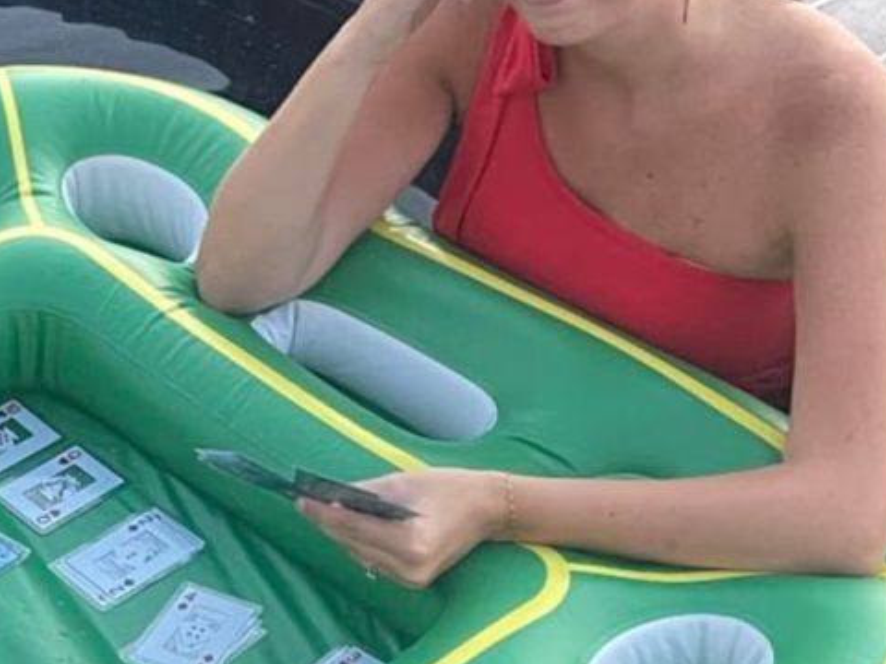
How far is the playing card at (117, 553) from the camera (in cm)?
276.8
